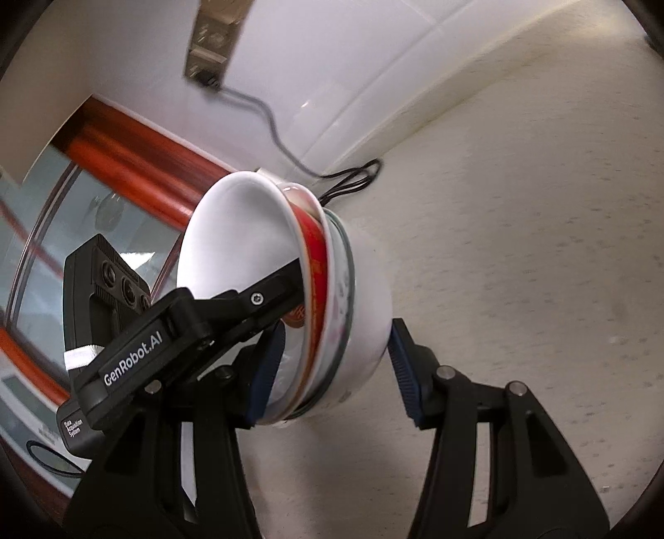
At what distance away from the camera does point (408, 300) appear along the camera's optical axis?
19.2 centimetres

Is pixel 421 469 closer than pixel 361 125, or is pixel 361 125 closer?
pixel 421 469

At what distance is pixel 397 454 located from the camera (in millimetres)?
123

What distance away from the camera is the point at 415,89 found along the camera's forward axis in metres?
0.267

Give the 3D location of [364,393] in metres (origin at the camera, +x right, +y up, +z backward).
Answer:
(0.020, -0.098, -0.178)

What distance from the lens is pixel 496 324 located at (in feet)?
0.390

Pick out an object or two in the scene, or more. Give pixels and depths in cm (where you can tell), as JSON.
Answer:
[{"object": "speckled counter", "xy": [518, 248], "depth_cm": 12.6}, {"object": "red-trimmed glass door", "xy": [83, 207]}]

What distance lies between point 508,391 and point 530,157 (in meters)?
0.167

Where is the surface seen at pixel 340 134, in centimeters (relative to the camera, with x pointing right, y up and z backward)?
(0.3, 21.3, -38.2)

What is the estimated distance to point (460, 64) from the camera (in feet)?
0.683

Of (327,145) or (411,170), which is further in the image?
(327,145)

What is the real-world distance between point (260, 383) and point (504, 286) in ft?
0.440

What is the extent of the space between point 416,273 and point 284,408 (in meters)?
0.148

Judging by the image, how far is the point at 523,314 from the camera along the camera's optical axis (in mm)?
107

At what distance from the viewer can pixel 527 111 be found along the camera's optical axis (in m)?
0.151

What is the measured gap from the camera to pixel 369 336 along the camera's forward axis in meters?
0.098

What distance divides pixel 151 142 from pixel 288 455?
0.767m

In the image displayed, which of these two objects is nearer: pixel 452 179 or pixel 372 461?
pixel 372 461
